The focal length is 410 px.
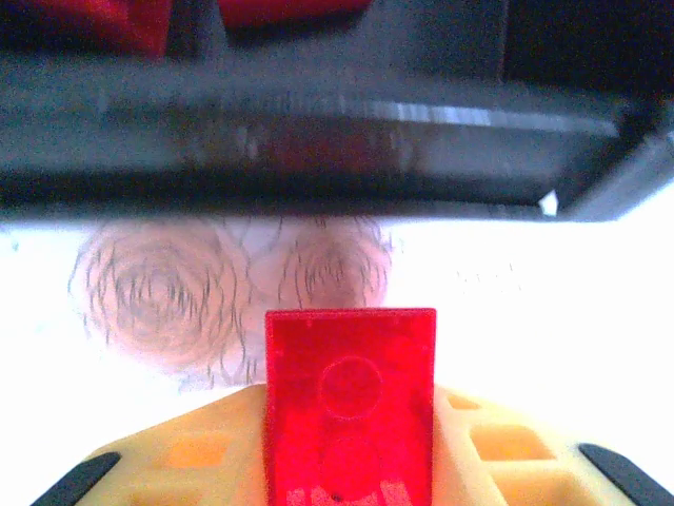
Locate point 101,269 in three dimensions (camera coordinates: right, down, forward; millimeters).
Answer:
(-54, 4, 93)

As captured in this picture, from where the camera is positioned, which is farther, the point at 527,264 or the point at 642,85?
the point at 527,264

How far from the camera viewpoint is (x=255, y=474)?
0.220ft

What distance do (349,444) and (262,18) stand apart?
0.087m

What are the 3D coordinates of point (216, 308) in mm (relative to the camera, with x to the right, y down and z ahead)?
(-30, 13, 99)

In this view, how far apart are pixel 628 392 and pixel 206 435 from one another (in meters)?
0.126

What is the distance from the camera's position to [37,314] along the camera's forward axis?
92 millimetres

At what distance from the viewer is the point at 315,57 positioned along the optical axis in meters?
0.089

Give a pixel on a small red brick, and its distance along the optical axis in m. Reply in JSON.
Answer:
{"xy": [350, 406], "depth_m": 0.076}

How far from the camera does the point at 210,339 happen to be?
100 mm

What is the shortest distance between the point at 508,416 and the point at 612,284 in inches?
2.69

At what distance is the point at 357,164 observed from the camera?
6.1cm

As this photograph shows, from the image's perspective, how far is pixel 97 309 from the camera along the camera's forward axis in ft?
0.309

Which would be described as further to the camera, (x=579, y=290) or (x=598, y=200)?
(x=579, y=290)

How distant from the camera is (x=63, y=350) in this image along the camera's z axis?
9.5 cm

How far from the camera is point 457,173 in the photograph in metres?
0.066

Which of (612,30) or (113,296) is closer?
(612,30)

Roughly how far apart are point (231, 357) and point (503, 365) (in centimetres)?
7.5
